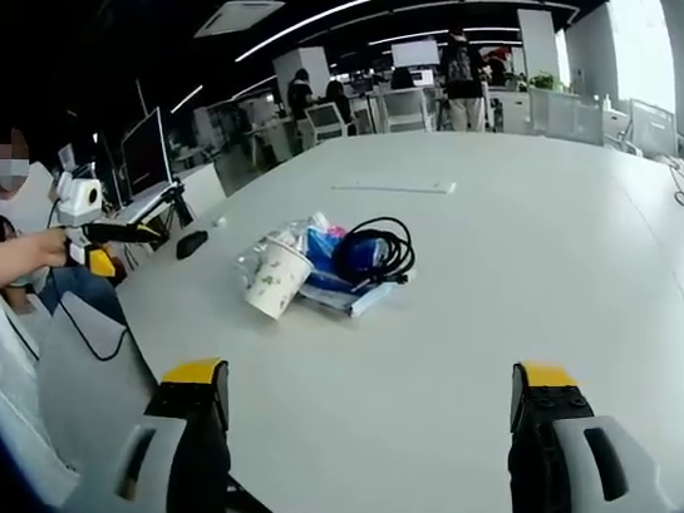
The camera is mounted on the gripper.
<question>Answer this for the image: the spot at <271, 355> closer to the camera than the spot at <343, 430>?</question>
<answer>No.</answer>
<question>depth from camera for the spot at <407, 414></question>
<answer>0.194 m.</answer>
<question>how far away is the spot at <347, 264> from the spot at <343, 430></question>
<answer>0.203 m.</answer>
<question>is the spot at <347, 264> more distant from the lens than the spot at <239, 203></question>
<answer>No.</answer>
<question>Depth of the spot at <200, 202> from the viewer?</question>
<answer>1.965 m.</answer>
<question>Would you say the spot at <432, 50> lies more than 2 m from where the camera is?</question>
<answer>Yes.</answer>
